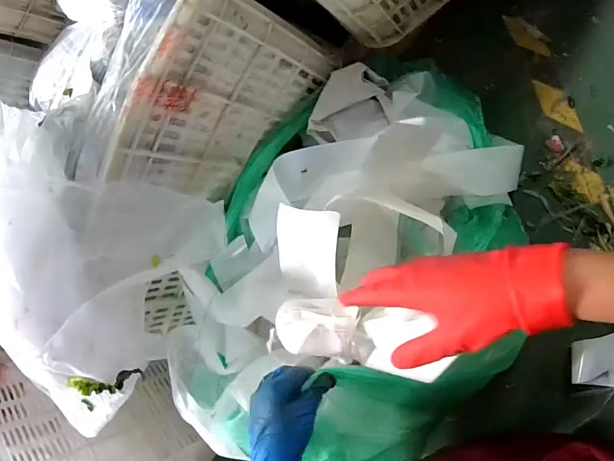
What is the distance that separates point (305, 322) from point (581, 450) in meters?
0.37

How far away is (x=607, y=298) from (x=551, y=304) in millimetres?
39

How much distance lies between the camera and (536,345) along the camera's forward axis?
0.53 m

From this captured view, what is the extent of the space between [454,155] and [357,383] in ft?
0.95

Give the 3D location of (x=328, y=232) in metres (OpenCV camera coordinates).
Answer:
(0.021, 0.002, 0.403)

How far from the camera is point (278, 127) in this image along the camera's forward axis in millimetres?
605

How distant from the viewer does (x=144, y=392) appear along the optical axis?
85.9cm

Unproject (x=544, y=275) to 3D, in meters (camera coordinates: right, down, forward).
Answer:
(0.134, 0.024, 0.206)

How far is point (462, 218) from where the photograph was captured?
477mm

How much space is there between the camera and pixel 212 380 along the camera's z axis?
596 mm

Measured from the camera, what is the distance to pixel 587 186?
51.2 cm

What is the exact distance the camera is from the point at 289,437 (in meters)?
0.35

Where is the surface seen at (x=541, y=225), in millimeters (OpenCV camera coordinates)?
(349, -14, 552)

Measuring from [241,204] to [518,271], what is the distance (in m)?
0.43

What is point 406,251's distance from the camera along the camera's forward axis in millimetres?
472

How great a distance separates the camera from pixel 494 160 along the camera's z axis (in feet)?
1.60

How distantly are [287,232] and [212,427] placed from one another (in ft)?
0.99
